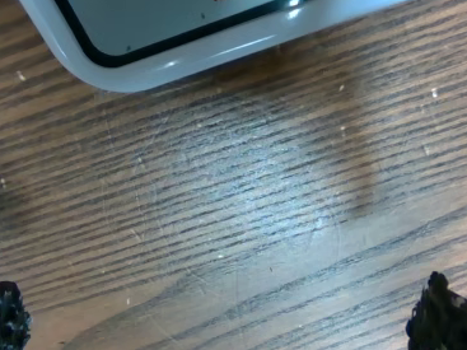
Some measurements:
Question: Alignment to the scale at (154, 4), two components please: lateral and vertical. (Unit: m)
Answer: Left by 0.011 m, up by 0.066 m.

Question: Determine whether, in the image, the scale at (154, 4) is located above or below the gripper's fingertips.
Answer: Above.

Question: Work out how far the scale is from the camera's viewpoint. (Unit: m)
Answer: Approximately 0.067 m.

